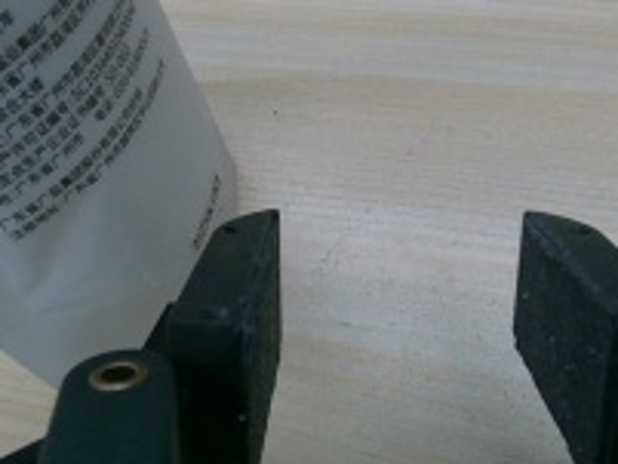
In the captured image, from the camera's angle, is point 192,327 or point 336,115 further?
point 336,115

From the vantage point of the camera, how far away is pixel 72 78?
104 mm

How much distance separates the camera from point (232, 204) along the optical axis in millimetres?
166

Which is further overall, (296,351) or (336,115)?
(336,115)

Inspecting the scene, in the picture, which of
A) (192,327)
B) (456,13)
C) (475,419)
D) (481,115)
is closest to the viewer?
(192,327)

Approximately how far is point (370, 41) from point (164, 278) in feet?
0.332

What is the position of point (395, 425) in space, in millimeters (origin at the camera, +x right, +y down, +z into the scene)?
(18, 39, 135)

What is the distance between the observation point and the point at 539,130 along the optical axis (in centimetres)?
16.7

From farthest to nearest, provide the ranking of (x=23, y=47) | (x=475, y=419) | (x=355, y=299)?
(x=355, y=299), (x=475, y=419), (x=23, y=47)

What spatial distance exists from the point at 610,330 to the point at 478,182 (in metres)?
0.096

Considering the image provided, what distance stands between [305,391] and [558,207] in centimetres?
7.2

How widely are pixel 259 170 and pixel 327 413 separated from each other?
0.069 meters

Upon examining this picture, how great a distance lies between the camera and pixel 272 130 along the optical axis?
18.5cm

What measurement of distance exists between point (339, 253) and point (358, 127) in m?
0.039

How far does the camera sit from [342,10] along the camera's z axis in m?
0.205

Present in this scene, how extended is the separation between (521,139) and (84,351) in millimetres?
113

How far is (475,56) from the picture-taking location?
0.184 metres

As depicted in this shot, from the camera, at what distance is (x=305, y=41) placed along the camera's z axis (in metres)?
0.201

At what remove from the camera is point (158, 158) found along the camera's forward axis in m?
0.129

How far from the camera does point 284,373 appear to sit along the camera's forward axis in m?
0.146

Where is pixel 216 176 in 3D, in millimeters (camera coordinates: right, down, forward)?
(-21, -13, 156)

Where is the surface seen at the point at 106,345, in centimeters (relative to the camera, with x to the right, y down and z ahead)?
(-3.9, 2.2, 13.3)

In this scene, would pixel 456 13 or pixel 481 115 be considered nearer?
pixel 481 115
